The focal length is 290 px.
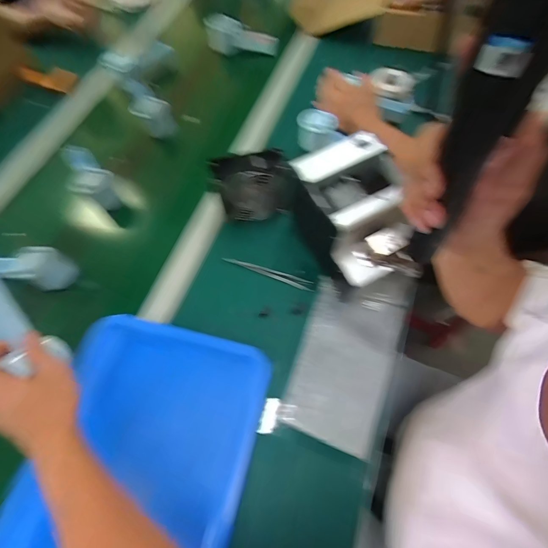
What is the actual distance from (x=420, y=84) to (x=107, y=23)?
110.7 cm

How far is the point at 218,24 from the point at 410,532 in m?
1.017

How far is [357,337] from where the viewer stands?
1.432 feet

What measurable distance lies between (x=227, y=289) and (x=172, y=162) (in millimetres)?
381

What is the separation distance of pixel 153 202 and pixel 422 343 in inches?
41.63

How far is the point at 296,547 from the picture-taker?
35.8 cm

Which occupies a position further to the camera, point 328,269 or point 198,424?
point 328,269

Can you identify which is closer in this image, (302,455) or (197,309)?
(302,455)

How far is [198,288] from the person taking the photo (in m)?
0.477

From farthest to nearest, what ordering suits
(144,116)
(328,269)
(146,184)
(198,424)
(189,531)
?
1. (146,184)
2. (144,116)
3. (328,269)
4. (198,424)
5. (189,531)

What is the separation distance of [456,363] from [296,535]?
1000 mm

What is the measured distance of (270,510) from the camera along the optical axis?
37.0cm

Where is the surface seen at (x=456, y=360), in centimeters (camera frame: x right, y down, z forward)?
(69.5, 32.9, 111.6)

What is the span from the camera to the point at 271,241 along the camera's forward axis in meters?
0.516

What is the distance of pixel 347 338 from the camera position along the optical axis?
436 mm

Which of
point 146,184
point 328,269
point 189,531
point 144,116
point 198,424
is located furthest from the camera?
point 146,184

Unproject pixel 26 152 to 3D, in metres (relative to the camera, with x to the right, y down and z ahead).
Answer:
(-0.549, -0.270, 0.653)

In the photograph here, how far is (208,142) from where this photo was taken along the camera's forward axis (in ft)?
2.272

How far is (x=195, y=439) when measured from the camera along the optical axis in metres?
0.420

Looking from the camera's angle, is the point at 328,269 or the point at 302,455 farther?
the point at 328,269

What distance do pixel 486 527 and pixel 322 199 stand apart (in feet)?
1.101

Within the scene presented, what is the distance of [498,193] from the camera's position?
8.79 inches

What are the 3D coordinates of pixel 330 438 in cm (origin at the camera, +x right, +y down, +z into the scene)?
(7.6, 22.1, 39.4)
